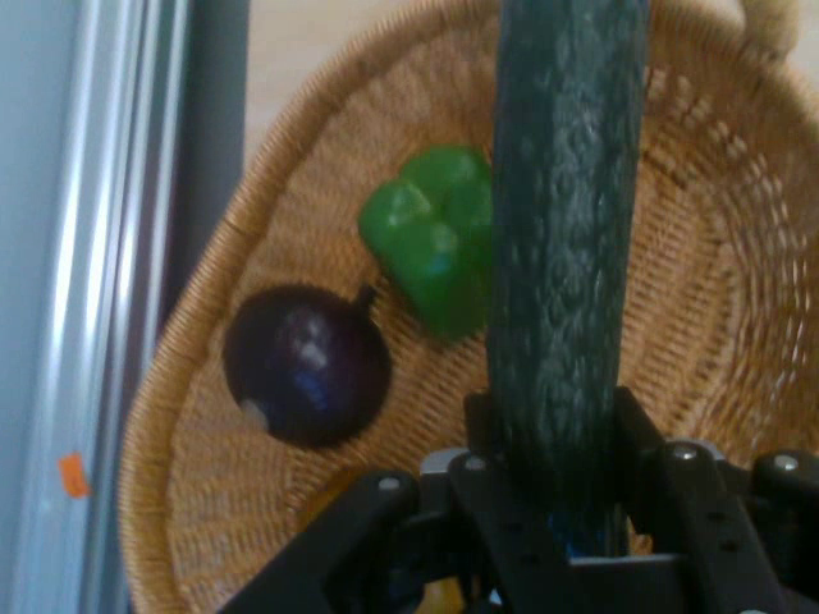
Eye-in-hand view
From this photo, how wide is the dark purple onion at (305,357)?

7.2 centimetres

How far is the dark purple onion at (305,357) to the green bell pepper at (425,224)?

7.6 centimetres

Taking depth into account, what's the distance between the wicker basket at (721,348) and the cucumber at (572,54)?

21.9 centimetres

